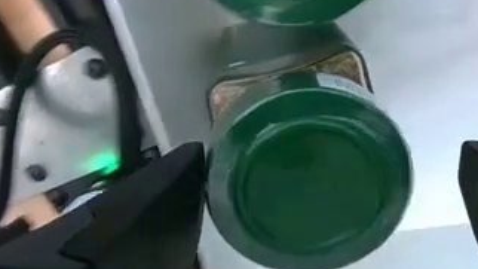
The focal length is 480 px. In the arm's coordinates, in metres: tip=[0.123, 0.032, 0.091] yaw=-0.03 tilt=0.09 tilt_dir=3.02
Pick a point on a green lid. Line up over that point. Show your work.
Green lid: at (308, 176)
Going straight down, the gripper lands at: (328, 169)
Error right in the image ~ -0.004 m
Error up in the image ~ 0.008 m
Image right, in the arm's axes = (cos(yaw), sin(yaw)) = (cos(-0.03), sin(-0.03)) = (1.000, -0.030)
Image up, in the arm's axes = (-sin(yaw), cos(yaw)) = (0.030, 1.000)
Move = error right * image right + error up * image up = -0.004 * (1.000, -0.030) + 0.008 * (0.030, 1.000) = (-0.004, 0.008) m
Target = tip + move = (0.123, 0.032) + (-0.004, 0.008) = (0.119, 0.040) m
Length of the move = sqrt((-0.004)**2 + 0.008**2) = 0.009 m
Lined up to begin with (within 0.02 m)? 0.009 < 0.02, so yes
